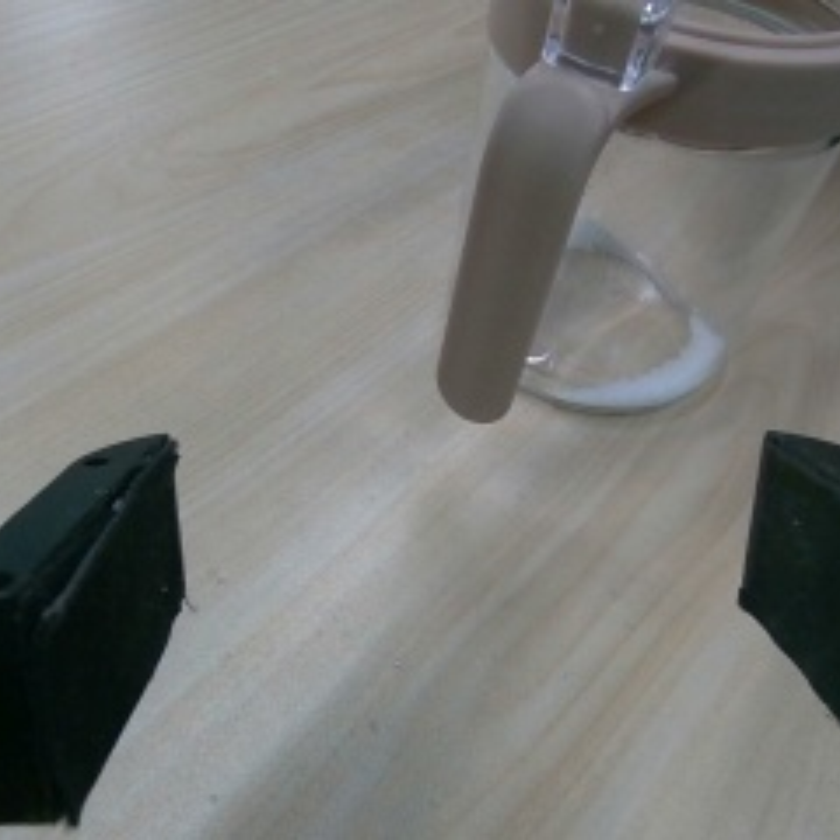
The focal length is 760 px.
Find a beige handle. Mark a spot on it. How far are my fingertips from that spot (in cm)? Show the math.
Where the fingertips would meet: at (471, 470), depth ~ 11.4 cm
Beige handle: at (561, 110), depth ~ 11.7 cm
Ahead = object depth - fingertip depth = 11.7 - 11.4 = 0.3 cm
Right of the fingertips ~ 1.4 cm
Down from the fingertips ~ -5.6 cm
Distance = sqrt(ahead**2 + right**2 + down**2) = sqrt(0.3**2 + 1.4**2 + (-5.6)**2) = 5.8 cm
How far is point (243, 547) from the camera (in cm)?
16.0
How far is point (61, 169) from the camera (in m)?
0.24
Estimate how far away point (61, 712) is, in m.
0.07
